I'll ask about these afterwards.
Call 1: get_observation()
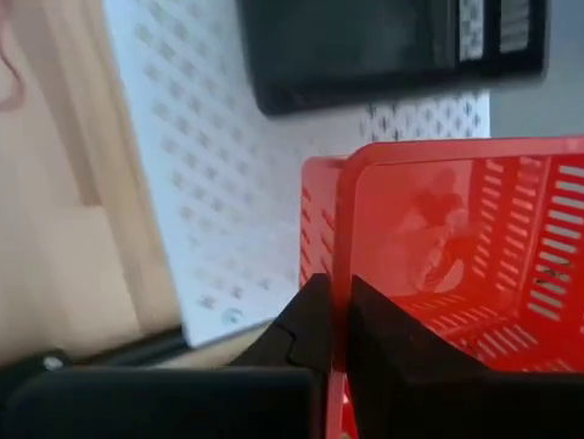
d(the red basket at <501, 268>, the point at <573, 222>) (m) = 0.039
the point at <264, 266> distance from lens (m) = 0.215
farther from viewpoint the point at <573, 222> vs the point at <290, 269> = point at <290, 269>
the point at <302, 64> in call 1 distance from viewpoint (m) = 0.202
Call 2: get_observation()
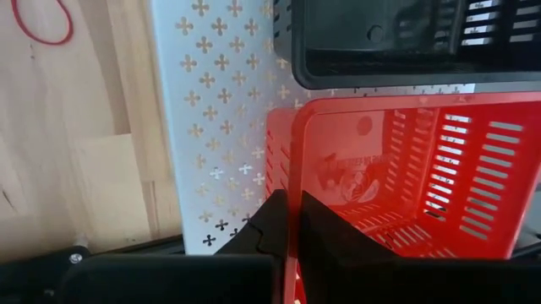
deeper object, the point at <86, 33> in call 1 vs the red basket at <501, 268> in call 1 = point at <86, 33> in call 1
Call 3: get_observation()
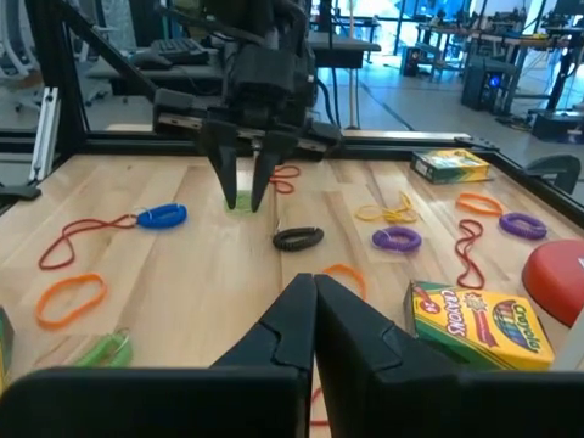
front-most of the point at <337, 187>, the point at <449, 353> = point at <449, 353>
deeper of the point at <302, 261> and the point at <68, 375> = point at <302, 261>
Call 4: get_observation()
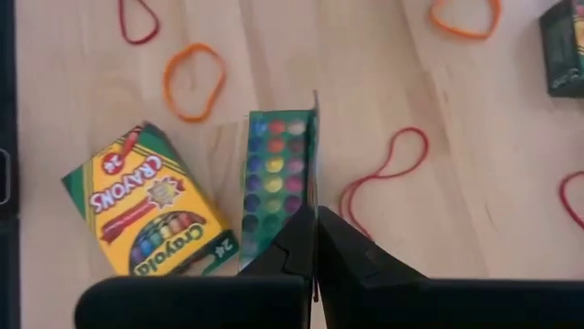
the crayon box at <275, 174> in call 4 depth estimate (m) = 0.118
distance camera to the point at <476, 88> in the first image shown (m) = 0.212
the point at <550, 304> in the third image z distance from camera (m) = 0.357
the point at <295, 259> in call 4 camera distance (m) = 0.066
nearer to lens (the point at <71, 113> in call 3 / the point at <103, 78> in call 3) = point at <71, 113> in call 3
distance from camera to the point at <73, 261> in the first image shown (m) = 0.303
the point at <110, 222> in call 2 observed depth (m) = 0.265
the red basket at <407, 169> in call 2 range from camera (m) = 0.193
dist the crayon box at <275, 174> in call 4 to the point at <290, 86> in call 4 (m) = 0.141
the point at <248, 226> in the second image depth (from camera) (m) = 0.073
